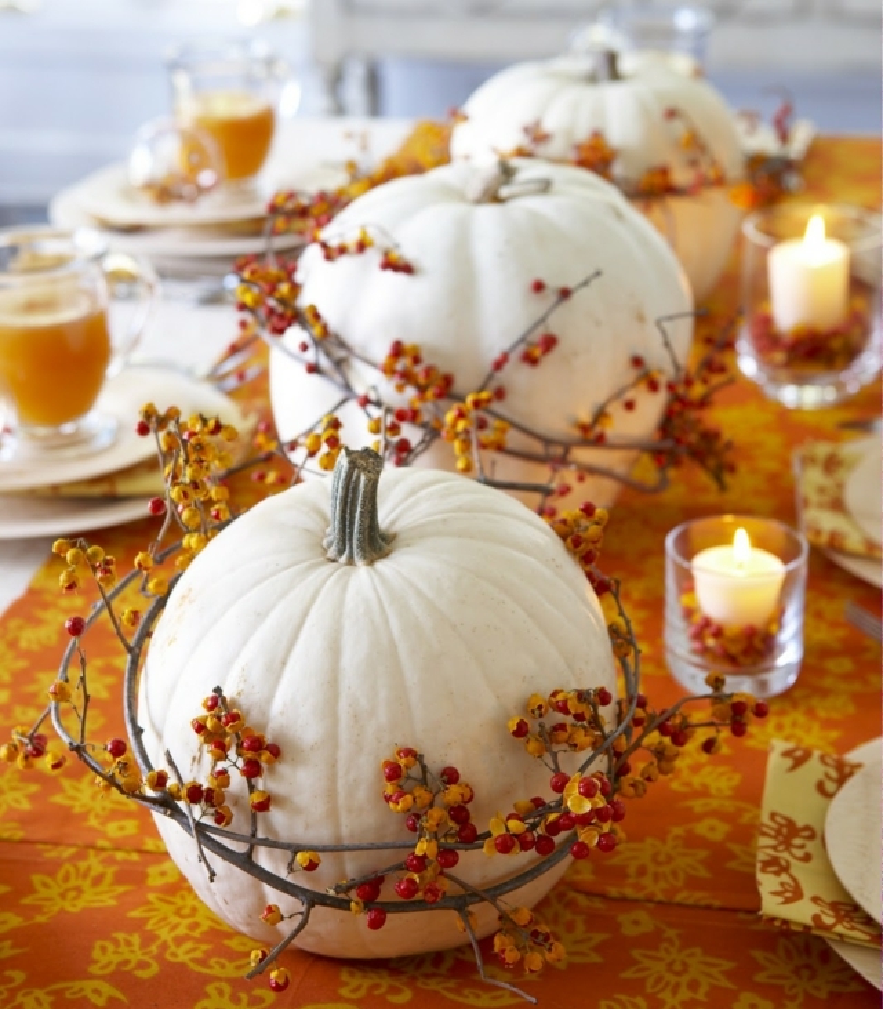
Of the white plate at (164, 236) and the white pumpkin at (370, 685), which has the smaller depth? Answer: the white pumpkin
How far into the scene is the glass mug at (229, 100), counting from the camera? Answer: 68.1 inches
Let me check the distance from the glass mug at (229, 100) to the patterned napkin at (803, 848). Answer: 38.0 inches
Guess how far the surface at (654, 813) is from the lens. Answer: 40.7 inches
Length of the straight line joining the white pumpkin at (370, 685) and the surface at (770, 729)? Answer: 10.6 inches
